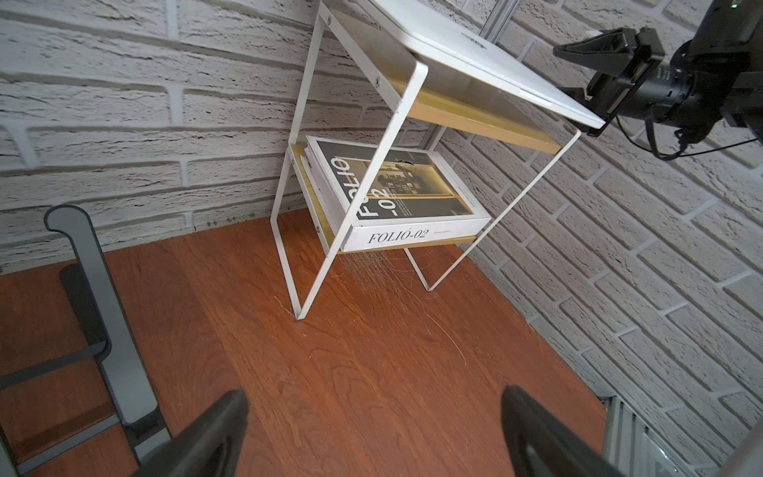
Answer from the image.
[request] Please report the distance between the fingertips and the book. (Unit: cm) Digits only.
[reply] 31.2
